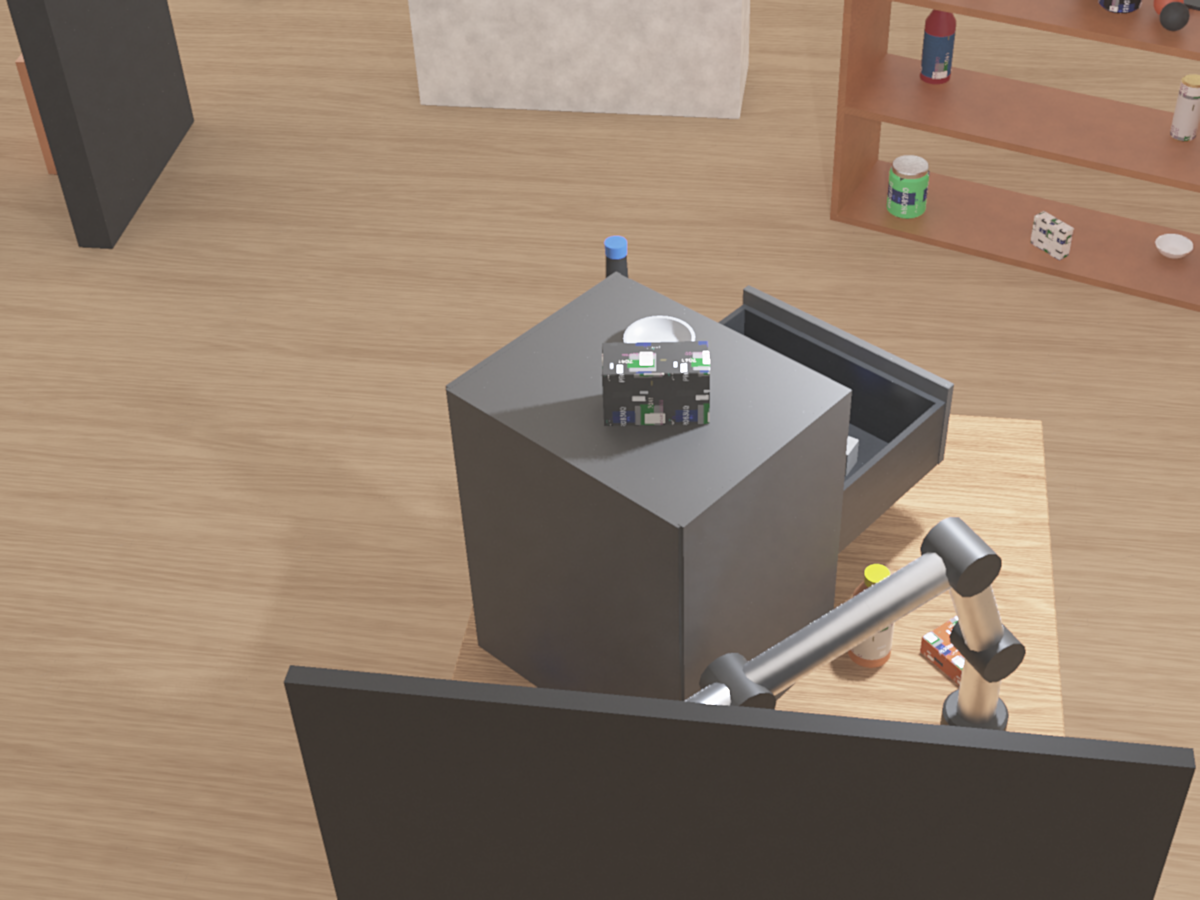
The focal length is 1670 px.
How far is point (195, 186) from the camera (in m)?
4.087
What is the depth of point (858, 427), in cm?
216.8
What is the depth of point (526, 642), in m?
2.009
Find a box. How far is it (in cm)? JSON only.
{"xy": [656, 383], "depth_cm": 173.2}
